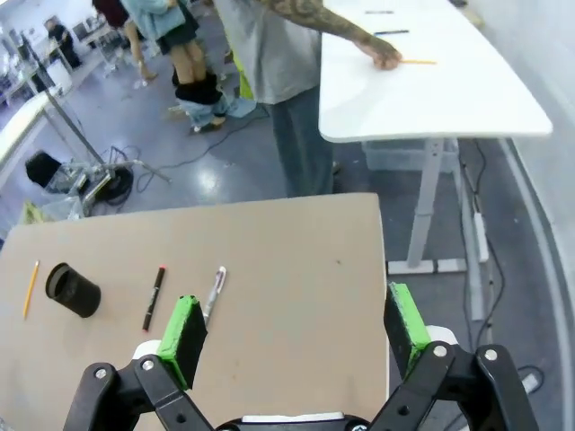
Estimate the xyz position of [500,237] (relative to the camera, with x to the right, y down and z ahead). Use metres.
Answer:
(1.025, 0.070, 1.339)

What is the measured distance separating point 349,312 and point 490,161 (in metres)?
1.641

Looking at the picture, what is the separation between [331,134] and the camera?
0.700 m

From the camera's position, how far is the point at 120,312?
561 mm

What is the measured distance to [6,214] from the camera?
2.572 meters

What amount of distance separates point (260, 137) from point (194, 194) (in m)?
0.608

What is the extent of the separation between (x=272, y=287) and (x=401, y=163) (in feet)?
4.718

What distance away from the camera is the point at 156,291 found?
565mm

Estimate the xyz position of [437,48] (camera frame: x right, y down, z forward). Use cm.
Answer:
(46.7, -54.6, 84.6)

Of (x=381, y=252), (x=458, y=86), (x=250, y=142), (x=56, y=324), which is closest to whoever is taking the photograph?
(x=381, y=252)

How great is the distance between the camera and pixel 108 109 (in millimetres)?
3342

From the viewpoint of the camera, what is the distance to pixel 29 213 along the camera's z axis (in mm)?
1941

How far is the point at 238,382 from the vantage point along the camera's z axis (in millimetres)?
442

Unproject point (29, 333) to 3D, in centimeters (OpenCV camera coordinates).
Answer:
(-62.9, 26.9, 57.9)

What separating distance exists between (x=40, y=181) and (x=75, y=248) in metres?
2.447

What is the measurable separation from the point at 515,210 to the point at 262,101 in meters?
1.345

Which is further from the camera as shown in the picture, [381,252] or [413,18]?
[413,18]

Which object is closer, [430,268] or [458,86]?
[458,86]

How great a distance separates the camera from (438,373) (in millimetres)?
76

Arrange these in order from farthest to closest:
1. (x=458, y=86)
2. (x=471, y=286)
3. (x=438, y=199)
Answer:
(x=438, y=199)
(x=471, y=286)
(x=458, y=86)

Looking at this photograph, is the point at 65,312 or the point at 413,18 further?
the point at 413,18

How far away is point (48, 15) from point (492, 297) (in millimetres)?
6536

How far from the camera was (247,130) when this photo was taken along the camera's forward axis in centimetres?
230.1
